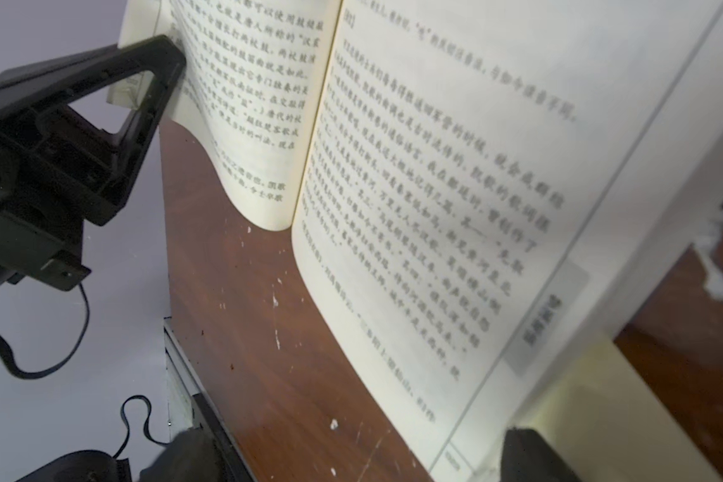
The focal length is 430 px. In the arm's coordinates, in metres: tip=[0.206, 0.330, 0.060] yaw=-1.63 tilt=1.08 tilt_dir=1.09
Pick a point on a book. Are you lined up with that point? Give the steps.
Book: pixel (508, 28)
Spot straight below the gripper: (491, 390)
Error right in the picture: about 0.010 m
Error up in the picture: about 0.086 m
Picture right, in the arm's axes = (cos(yaw), sin(yaw)) = (cos(-1.63), sin(-1.63)) = (-0.059, -0.998)
Picture up, in the arm's axes = (-sin(yaw), cos(yaw)) = (0.998, -0.059)
Move = error right * picture right + error up * picture up = 0.010 * (-0.059, -0.998) + 0.086 * (0.998, -0.059) = (0.085, -0.015) m
Target = tip + move = (0.206, 0.330) + (0.085, -0.015) = (0.291, 0.315) m
Distance to move = sqrt(0.085^2 + (-0.015)^2) = 0.086 m
Lined up (within 0.02 m)? 0.086 >= 0.02, so no
